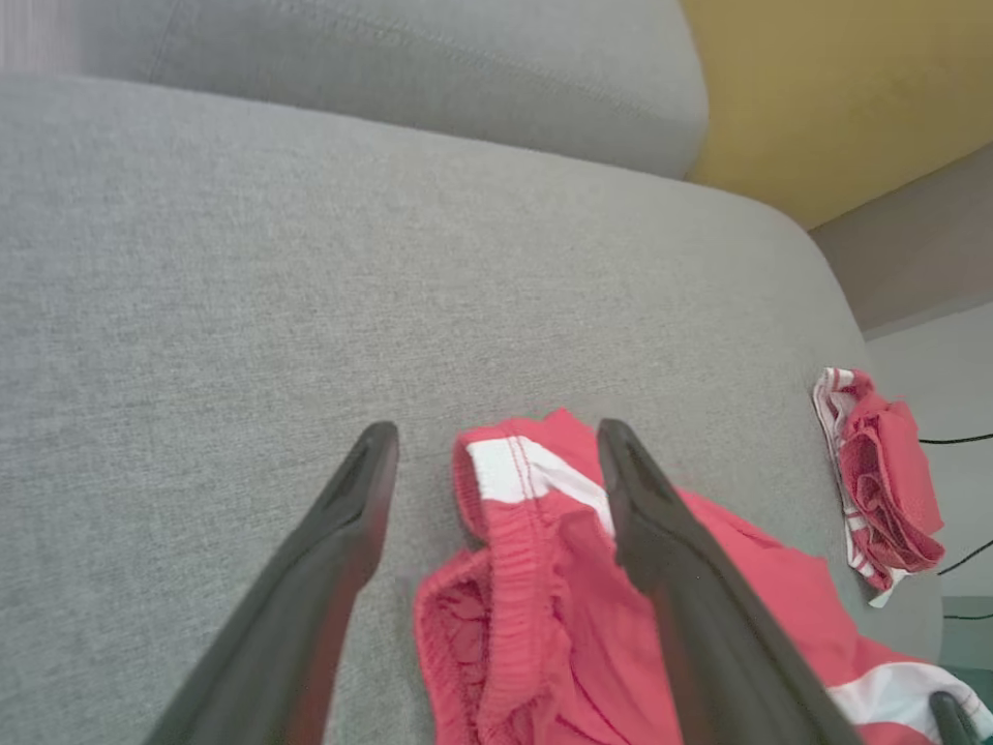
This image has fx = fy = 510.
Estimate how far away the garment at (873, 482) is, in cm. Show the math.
Actual size ≈ 6.8 cm
Endpoints: (839, 490), (929, 471)
Size in pixels = √((929 - 839)² + (490 - 471)²) = 92 px
Distance = focal length · actual size / size in pixels = 510 · 6.8 / 92 = 37.7 cm
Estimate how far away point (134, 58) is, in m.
0.298
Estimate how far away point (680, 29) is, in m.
0.538
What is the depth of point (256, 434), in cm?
17.2
